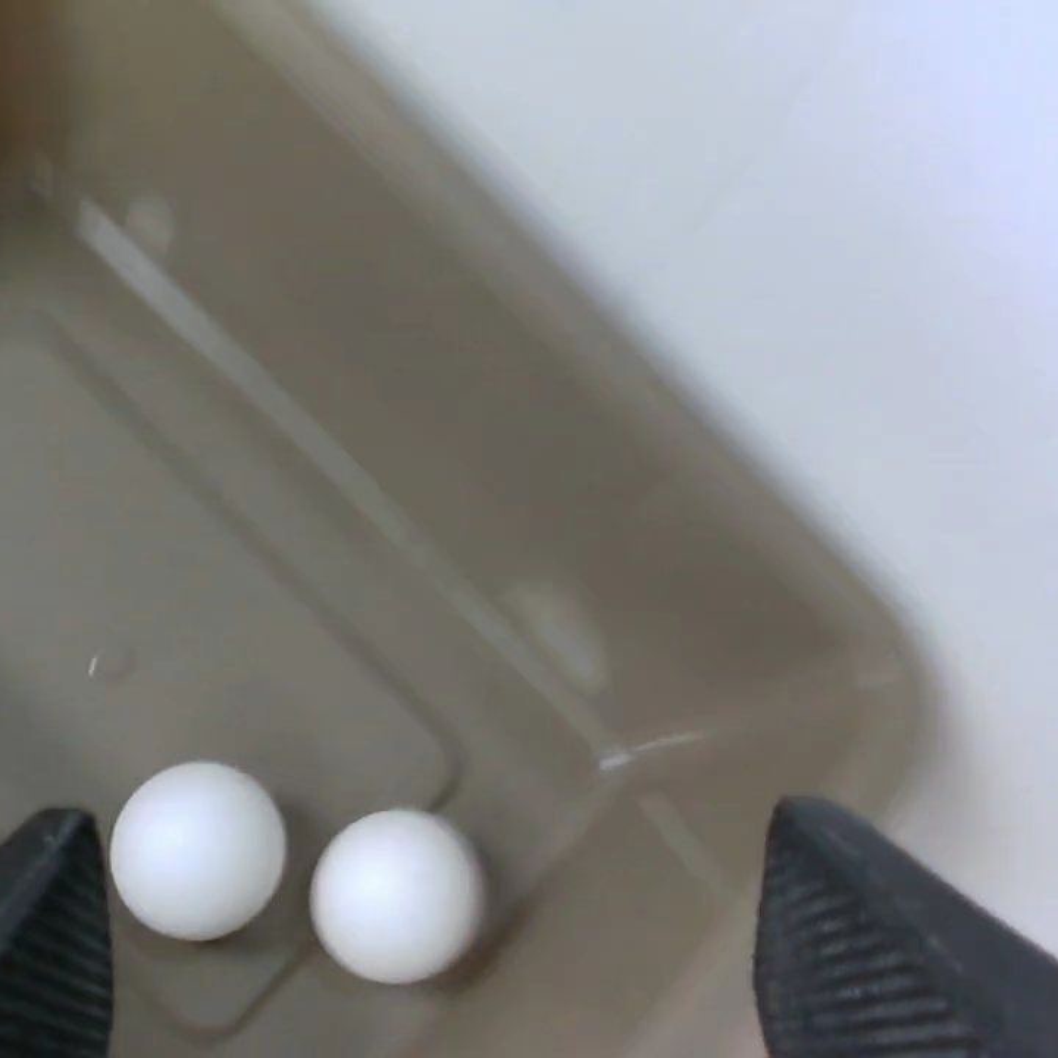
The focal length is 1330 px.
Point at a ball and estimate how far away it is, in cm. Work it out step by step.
Location: (197, 839)
Opposite edges: (159, 772), (237, 929)
Apparent span = √((237 - 159)² + (929 - 772)²) = 175 px
Real span ≈ 3.9 cm
Distance = focal length × real span / apparent span = 1330 × 3.9 / 175 = 29.6 cm
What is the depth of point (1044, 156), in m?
0.224
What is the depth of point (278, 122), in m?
0.323
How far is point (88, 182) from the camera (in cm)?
39.3
